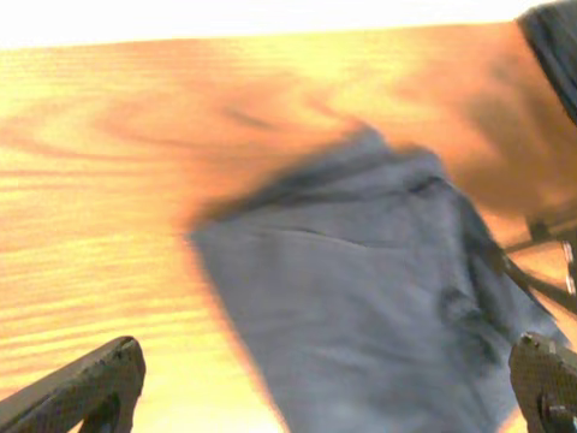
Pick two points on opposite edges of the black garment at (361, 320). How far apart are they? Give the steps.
Real size ~ 26.1 cm
Endpoints: (266, 380), (490, 240)
Size in pixels = sqrt((490 - 266)**2 + (380 - 240)**2) = 264 px
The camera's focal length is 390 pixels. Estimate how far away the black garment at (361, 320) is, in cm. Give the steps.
Depth = focal length * real size / size in pixels = 390 * 26.1 / 264 = 38.6 cm
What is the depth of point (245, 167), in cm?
38.3
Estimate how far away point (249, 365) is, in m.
0.326
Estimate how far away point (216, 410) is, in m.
0.311
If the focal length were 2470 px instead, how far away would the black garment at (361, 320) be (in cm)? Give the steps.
Depth = focal length * real size / size in pixels = 2470 * 26.1 / 264 = 244.2 cm
